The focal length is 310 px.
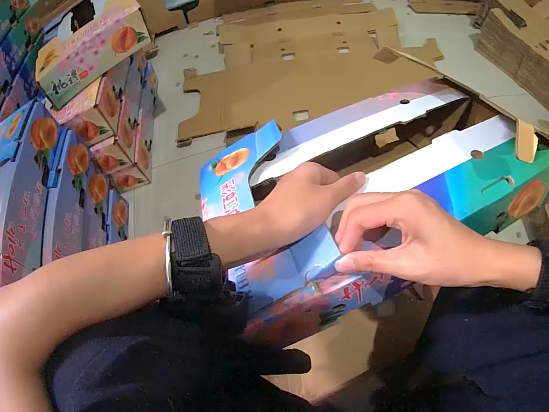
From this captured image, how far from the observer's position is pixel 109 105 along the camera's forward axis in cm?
55.1

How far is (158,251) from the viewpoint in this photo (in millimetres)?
186

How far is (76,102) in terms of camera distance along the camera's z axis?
1.624 feet

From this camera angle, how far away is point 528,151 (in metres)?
0.200

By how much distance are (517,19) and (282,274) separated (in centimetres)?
120.2

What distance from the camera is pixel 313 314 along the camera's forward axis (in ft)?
0.883

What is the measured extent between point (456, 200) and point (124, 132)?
65.1 centimetres

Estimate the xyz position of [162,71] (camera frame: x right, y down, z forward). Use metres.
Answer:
(-0.404, -0.446, 0.929)

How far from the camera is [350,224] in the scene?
0.224 m

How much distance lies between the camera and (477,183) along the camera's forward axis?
24.6 centimetres

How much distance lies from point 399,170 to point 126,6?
1.931 feet

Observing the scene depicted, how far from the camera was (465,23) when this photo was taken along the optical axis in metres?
0.894

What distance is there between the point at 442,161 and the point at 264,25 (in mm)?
908

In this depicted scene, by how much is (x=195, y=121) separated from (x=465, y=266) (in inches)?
29.37

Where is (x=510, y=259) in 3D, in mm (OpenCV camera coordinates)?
(164, 39, 166)

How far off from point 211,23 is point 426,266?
117.9 centimetres

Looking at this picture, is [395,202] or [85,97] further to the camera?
[85,97]

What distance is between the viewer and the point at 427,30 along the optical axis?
91.0cm

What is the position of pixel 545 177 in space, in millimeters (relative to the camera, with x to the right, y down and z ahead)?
(300, -34, 242)
